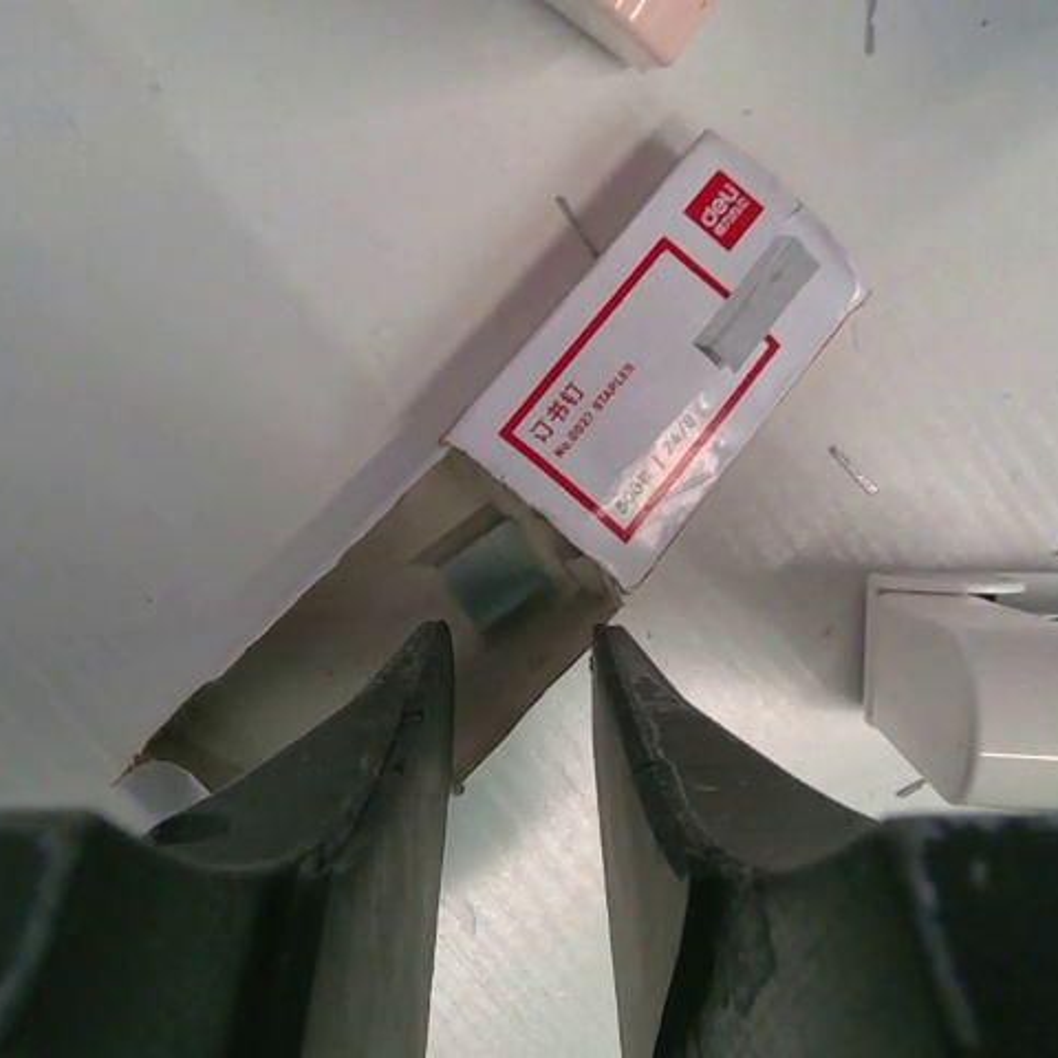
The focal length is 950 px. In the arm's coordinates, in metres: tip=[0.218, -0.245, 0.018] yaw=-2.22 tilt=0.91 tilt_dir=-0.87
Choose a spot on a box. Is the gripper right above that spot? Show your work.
Box: at (536, 519)
Spot straight below the gripper: (515, 645)
Error right in the picture ≈ 0.003 m
Error up in the picture ≈ 0.020 m
Picture right, in the arm's axes = (cos(yaw), sin(yaw)) = (cos(-2.22), sin(-2.22)) = (-0.605, -0.797)
Picture up, in the arm's axes = (-sin(yaw), cos(yaw)) = (0.797, -0.605)
Move = error right · picture right + error up · picture up = 0.003 · (-0.605, -0.797) + 0.020 · (0.797, -0.605) = (0.014, -0.014) m
New position = tip + move = (0.218, -0.245) + (0.014, -0.014) = (0.232, -0.259) m
Length of the move = √(0.014² + (-0.014)²) = 0.01980 m
Lined up (within 0.02 m)? 0.01980 < 0.02, so yes
